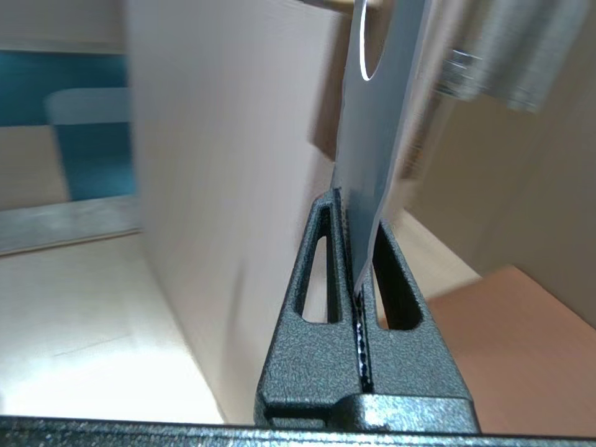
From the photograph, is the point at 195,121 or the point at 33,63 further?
the point at 33,63

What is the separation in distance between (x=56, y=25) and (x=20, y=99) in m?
0.989

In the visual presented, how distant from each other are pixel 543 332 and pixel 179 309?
923mm

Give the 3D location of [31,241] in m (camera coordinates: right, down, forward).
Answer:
(-0.901, 0.060, 1.367)

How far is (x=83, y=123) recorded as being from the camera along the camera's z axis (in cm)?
205.5

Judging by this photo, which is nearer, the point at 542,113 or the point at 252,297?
the point at 252,297

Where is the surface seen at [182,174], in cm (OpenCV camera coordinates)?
(-25.7, -11.0, 90.1)

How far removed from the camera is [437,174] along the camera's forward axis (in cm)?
105.3

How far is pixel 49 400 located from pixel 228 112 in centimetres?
87.3

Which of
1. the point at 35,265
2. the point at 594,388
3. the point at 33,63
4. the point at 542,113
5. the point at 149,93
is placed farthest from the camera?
the point at 33,63

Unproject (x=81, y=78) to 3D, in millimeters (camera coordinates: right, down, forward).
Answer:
(-1328, -892, 2482)

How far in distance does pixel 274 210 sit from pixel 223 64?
0.795 ft

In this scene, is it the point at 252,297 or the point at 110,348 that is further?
the point at 110,348

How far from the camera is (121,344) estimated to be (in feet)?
3.761

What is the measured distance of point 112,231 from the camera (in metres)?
1.471

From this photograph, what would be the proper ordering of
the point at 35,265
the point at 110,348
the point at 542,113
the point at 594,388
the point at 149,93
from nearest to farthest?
1. the point at 594,388
2. the point at 542,113
3. the point at 149,93
4. the point at 110,348
5. the point at 35,265

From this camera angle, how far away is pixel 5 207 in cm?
148.2

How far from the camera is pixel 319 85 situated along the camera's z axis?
436 millimetres

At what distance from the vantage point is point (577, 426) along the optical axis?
0.601m

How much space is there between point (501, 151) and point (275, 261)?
0.607 metres

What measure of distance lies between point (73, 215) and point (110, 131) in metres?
0.699

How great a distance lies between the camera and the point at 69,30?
9.307ft

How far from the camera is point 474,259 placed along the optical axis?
1.011 m
